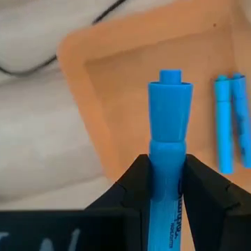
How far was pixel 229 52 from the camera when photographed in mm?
248

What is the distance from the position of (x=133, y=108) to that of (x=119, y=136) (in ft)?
0.126

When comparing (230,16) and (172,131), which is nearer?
(172,131)

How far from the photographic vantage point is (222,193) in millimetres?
65

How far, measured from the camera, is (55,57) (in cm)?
24.5

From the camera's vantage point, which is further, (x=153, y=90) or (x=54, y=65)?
(x=54, y=65)

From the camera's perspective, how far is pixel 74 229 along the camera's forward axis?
3.6 cm

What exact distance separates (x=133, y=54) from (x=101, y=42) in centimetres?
3.6

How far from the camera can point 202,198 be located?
2.81 inches

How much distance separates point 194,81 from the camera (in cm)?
25.6

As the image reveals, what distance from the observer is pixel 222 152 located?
10.59 inches

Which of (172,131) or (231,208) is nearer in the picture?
(231,208)

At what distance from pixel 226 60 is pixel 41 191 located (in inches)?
10.75

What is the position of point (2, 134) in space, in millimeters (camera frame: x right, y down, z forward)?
(-137, 10, 266)

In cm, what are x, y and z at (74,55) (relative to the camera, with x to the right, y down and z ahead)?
(-5.3, -7.4, 24.5)

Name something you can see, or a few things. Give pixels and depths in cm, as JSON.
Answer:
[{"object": "light blue marker", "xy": [169, 132], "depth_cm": 8.8}]

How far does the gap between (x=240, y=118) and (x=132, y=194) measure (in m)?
0.234

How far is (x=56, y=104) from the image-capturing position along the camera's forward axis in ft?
0.850
